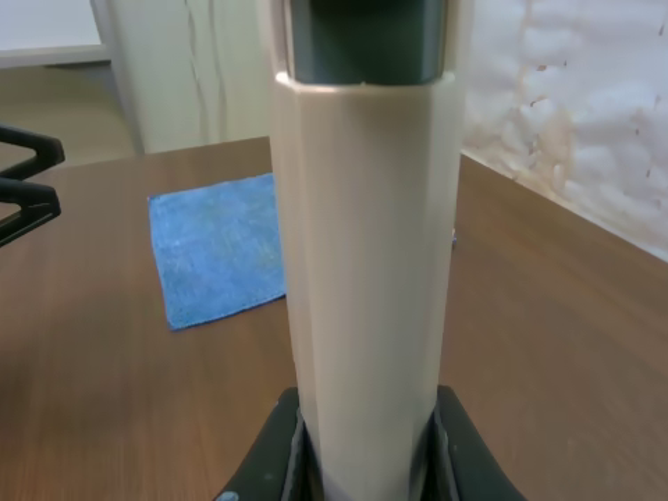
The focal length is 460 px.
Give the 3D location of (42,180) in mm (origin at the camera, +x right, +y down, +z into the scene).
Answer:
(-449, -109, 734)

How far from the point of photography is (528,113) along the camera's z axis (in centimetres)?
60.6

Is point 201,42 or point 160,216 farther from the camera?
point 201,42

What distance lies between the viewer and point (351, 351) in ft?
0.21

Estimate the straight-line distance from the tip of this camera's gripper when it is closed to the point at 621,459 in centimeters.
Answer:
27.8

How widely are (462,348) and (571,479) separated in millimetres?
126

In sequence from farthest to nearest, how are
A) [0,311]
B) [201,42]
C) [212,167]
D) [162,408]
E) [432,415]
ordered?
[201,42] → [212,167] → [0,311] → [162,408] → [432,415]

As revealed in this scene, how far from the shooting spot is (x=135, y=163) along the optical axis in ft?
2.56

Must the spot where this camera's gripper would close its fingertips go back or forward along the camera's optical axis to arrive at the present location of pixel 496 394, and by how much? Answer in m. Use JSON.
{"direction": "forward", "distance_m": 0.236}

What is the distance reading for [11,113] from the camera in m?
1.25

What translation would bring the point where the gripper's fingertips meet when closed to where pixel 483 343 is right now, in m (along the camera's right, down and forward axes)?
(0.121, 0.048, 0.282)

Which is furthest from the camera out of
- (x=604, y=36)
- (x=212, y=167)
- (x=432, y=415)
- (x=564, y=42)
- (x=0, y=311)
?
(x=212, y=167)

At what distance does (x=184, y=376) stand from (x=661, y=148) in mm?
508

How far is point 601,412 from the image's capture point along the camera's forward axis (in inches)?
12.35

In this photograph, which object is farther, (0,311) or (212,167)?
(212,167)

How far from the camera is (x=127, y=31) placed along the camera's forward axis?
1.25 metres

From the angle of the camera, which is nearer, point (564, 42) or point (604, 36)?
point (604, 36)

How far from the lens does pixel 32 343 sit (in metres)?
0.41

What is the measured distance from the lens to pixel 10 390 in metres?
0.37

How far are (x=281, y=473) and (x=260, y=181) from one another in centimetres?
63.3

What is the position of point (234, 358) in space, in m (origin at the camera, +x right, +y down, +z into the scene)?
(-0.081, 0.088, 0.379)

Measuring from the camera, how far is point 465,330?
396 mm

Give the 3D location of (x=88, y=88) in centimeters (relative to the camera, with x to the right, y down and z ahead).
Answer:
(-66.6, -44.1, 128.5)

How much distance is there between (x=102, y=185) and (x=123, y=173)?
0.163ft

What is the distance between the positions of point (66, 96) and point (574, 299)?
1359 mm

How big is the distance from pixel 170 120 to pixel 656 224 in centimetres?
131.1

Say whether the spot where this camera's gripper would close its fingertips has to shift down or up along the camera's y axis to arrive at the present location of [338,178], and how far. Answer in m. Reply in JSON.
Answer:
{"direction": "up", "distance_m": 0.040}
